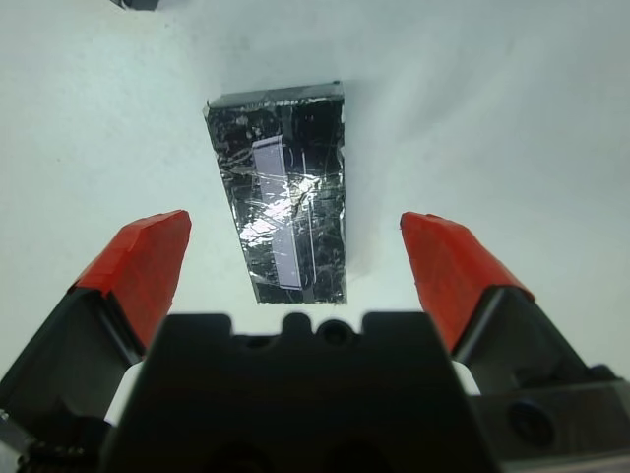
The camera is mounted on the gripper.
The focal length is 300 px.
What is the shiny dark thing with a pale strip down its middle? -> It looks like a rectangular block or box covered in shiny black wrapping, though exactly what it is isn't clear.
Looking at this photo, is the surface at (357, 115) or the surface at (75, 163) farther from where the picture was taken? Tell me briefly. -> Probably the surface at (75, 163).
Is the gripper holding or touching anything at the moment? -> No, there is nothing between its fingertips that they are touching.
The surface at (189, 34) — depth? [cm] Answer in a sentence. -> I'd say 13.2 cm.
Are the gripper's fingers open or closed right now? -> They are open.
Range to the spot at (284, 217)? [cm] Answer in a sentence. -> That's 15.4 cm.
